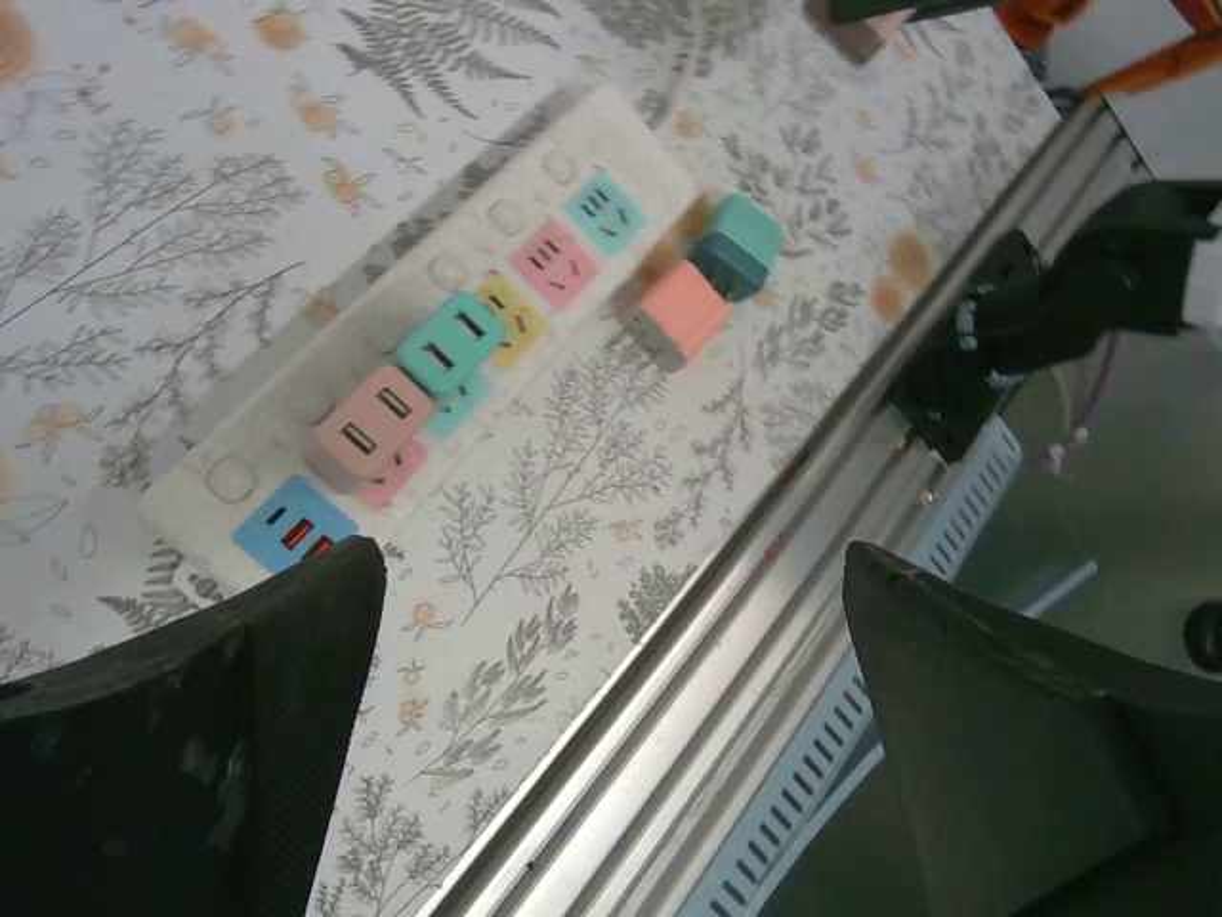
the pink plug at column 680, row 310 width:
48 mm.
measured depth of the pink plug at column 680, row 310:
386 mm.
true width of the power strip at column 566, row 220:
75 mm.
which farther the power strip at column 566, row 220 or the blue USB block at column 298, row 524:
The power strip.
